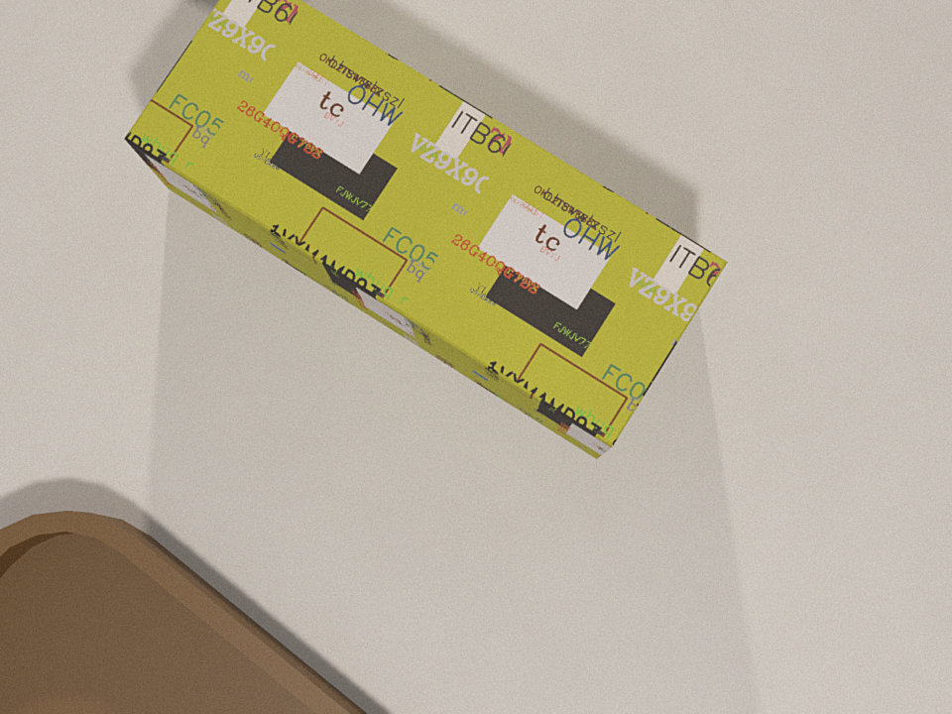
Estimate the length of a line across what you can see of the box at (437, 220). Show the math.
True size ≈ 19.6 cm
Opposite edges: (178, 58), (665, 362)
Size in the image = √((665 − 178)² + (362 − 58)²) = 574 px
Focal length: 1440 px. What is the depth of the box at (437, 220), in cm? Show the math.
Depth = focal length × true size ÷ size in the image = 1440 × 19.6 ÷ 574 = 49.2 cm
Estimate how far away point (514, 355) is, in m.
0.480
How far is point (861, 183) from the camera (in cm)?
56.0
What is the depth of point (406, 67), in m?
0.494
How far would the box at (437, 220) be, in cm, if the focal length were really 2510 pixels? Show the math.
Depth = focal length × true size ÷ size in the image = 2510 × 19.6 ÷ 574 = 85.7 cm
